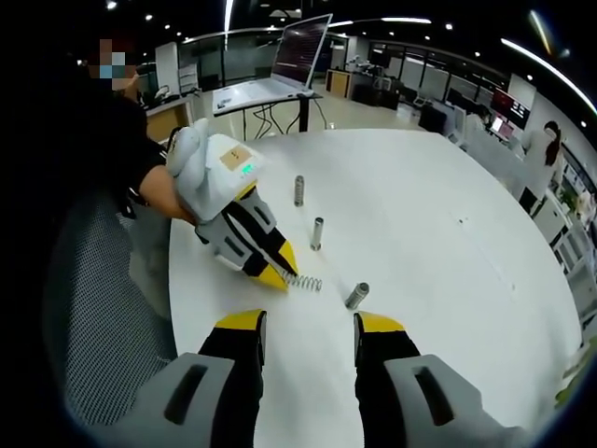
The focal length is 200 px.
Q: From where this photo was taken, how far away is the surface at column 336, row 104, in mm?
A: 3783 mm
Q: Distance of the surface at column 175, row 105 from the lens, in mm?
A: 1350 mm
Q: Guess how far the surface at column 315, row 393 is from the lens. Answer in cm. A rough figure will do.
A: 17 cm
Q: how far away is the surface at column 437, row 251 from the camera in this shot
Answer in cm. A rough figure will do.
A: 30 cm
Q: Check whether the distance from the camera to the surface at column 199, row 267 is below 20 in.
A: Yes
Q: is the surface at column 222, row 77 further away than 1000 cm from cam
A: No
